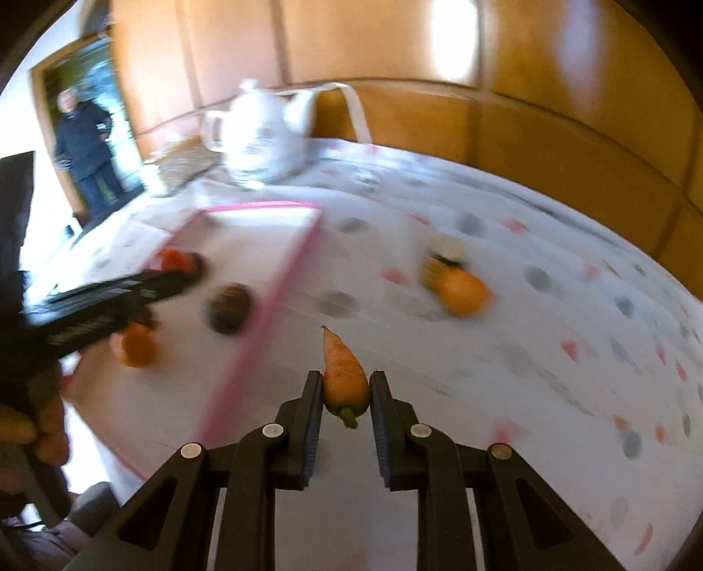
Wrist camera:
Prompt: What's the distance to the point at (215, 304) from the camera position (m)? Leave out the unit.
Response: 0.195

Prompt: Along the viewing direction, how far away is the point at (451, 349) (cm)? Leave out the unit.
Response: 19.2

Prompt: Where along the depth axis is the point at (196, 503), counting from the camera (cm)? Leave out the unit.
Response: 4.7

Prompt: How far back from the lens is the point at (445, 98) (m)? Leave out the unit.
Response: 0.305

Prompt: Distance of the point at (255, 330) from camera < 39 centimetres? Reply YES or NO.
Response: YES

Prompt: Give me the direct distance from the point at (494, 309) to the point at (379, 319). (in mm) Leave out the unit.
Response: 106

